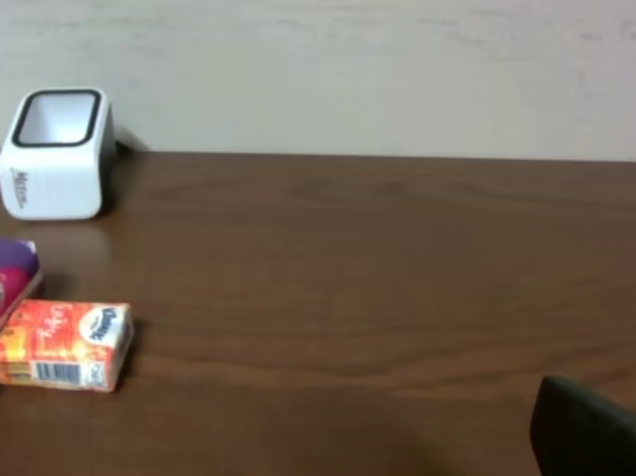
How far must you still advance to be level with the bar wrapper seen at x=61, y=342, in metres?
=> 0.179
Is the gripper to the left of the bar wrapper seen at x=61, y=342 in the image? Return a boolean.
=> False
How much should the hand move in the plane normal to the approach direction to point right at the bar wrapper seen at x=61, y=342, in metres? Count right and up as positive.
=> (-0.104, -0.109)
